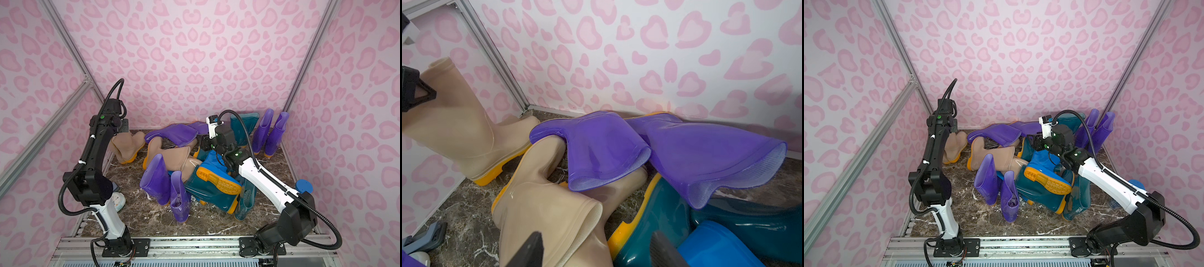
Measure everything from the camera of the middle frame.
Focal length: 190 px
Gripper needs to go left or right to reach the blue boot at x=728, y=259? right
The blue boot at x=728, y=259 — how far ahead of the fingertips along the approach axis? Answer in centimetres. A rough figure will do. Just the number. 9
